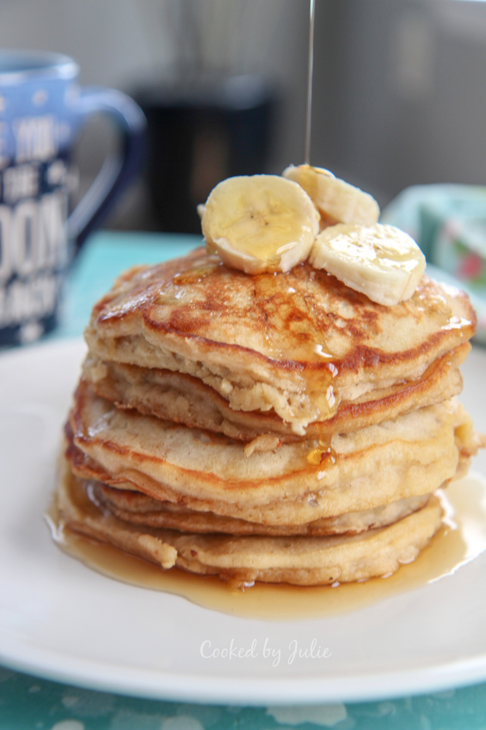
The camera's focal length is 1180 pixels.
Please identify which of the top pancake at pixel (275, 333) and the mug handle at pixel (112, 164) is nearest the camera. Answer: The top pancake.
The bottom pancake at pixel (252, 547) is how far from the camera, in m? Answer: 0.313 m.
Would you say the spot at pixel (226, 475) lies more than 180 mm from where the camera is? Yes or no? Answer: Yes.
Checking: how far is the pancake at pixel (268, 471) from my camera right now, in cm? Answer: 30.1 cm.
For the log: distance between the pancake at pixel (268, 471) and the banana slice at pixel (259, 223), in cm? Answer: 6.8 cm.
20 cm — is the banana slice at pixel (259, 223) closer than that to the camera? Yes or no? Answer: No.
